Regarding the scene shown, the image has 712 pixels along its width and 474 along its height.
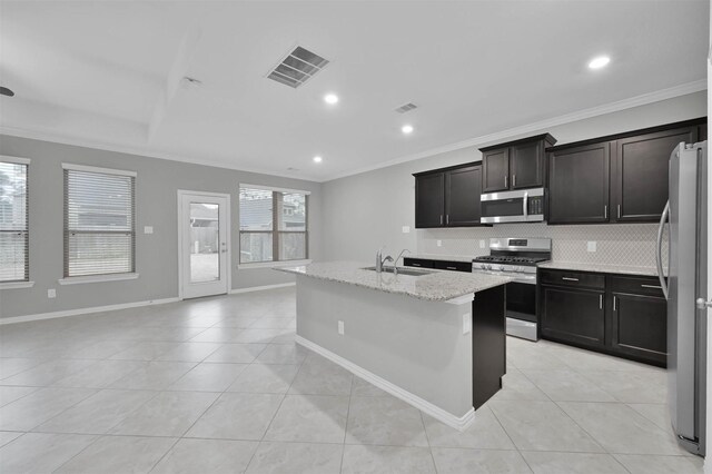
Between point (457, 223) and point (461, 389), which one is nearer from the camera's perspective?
point (461, 389)

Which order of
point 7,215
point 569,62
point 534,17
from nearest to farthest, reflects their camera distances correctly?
point 534,17
point 569,62
point 7,215

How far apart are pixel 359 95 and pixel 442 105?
3.20 ft

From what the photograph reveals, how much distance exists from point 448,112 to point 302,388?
337cm

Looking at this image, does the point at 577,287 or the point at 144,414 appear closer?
the point at 144,414

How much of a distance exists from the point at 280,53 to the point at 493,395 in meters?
3.19

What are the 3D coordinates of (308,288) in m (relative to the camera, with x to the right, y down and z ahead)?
(-0.52, 0.56, 3.24)

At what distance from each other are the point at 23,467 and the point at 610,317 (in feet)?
14.7

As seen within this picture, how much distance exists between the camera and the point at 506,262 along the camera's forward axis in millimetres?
3574

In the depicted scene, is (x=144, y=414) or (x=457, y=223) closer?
(x=144, y=414)

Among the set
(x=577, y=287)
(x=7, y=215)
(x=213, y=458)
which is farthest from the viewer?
(x=7, y=215)

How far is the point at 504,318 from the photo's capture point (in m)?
2.43

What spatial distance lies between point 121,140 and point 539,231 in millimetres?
6253

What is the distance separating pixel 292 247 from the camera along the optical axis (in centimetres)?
725

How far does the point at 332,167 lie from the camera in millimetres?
6402

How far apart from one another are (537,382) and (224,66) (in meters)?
3.80

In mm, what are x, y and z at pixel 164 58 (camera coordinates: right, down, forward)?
(-1870, -1740, 2893)

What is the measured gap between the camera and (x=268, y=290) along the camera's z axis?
652cm

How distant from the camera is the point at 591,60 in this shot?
253 centimetres

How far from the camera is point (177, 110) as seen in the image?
351cm

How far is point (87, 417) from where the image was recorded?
2.02 metres

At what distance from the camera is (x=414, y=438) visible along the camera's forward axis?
180 centimetres

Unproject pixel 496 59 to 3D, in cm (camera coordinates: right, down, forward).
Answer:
(119, -150, 251)
